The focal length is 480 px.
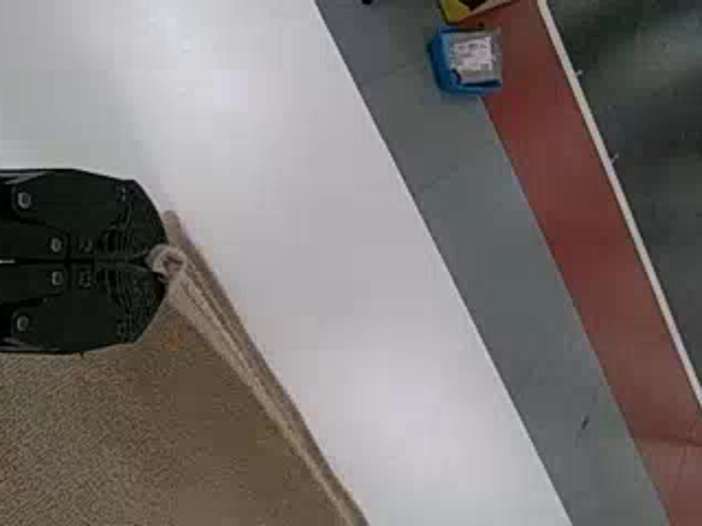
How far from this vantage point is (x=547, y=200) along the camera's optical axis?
2.184m

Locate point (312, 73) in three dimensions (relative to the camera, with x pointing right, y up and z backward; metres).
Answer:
(-0.029, 0.140, -0.349)

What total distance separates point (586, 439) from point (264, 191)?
2198 mm

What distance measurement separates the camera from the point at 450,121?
5.917 ft

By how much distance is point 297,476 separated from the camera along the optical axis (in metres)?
0.299

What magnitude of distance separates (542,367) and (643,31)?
2.883 metres

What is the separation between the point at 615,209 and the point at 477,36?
1.423 m

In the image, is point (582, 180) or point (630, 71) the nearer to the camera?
point (582, 180)

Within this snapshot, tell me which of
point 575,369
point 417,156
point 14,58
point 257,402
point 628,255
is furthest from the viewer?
point 628,255

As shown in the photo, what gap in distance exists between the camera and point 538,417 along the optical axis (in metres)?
1.868

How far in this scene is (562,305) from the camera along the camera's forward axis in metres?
2.110

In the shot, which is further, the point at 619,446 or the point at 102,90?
the point at 619,446

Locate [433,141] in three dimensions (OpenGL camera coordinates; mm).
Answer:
(291, 436, -1713)

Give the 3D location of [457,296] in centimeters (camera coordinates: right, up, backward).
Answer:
(9.0, -2.9, -41.2)

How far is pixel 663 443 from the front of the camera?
256.0 cm

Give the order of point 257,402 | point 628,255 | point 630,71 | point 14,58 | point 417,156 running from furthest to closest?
point 630,71 > point 628,255 > point 417,156 > point 257,402 > point 14,58

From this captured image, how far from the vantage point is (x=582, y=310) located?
87.71 inches

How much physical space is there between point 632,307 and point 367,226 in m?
2.684

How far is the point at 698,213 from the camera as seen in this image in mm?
3567

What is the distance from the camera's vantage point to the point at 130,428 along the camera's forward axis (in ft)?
0.794

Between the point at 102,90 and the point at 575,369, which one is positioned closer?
the point at 102,90

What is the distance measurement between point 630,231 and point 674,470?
1.298m

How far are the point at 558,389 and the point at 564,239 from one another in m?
0.679
